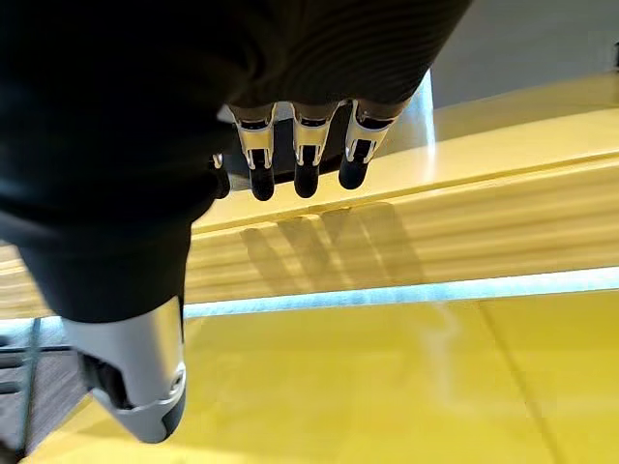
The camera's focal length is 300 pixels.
Along the camera's viewing axis, the spot at (318,28) is 6.2 cm out.
Taking depth into account, the spot at (318,28) and the spot at (81,265) are 6.6 cm apart.
Of the spot at (366,94) and the spot at (81,265), the one in front from the camera's view is the spot at (81,265).
The distance between the lens and the spot at (335,19) is 6.1 cm.
Going straight from the spot at (267,107) to the spot at (366,94) covers 5.8 cm.
From the viewpoint of this photo, the spot at (387,82) is 8.0 cm away.
Of the spot at (267,107) and the spot at (404,25), the one sitting further away is the spot at (267,107).
